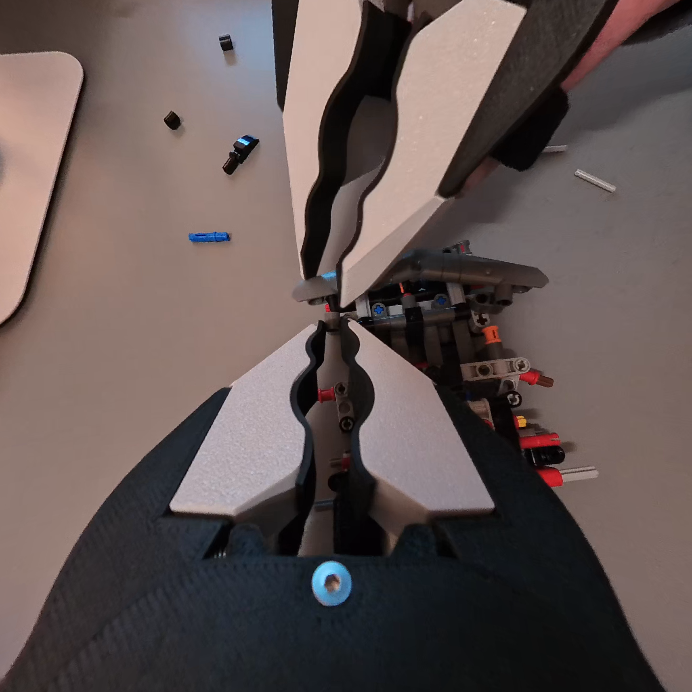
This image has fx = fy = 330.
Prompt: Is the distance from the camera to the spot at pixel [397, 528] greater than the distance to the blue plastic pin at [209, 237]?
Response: nope

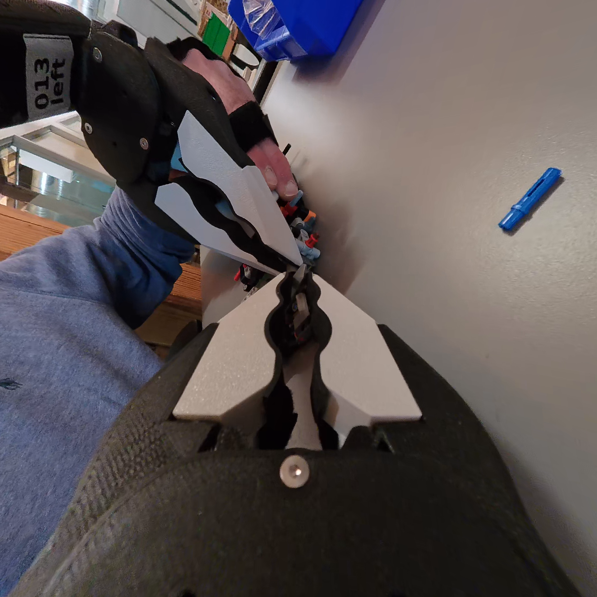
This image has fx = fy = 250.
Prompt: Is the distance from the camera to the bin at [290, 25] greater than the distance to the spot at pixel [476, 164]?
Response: yep

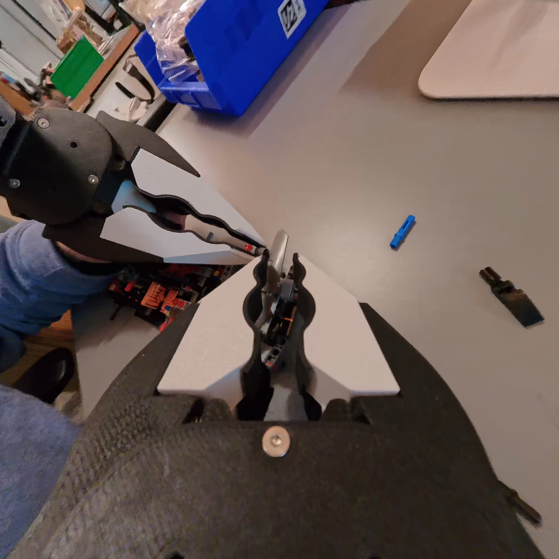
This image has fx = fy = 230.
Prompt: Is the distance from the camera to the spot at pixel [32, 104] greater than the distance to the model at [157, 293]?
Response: yep

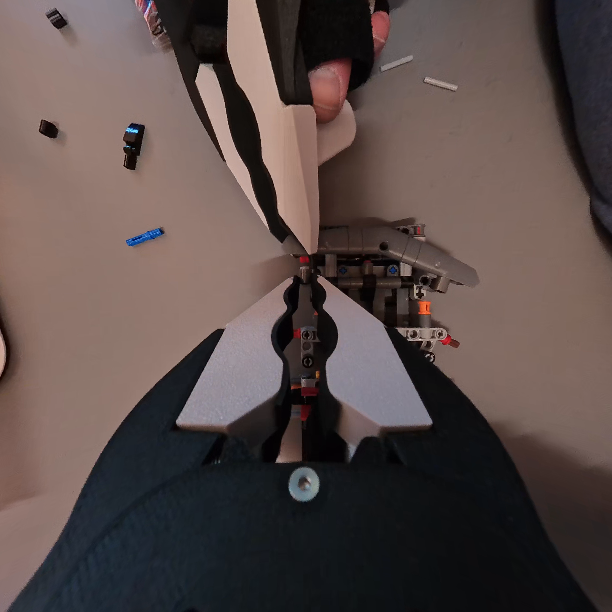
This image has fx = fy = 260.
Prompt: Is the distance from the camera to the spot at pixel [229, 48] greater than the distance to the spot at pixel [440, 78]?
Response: nope

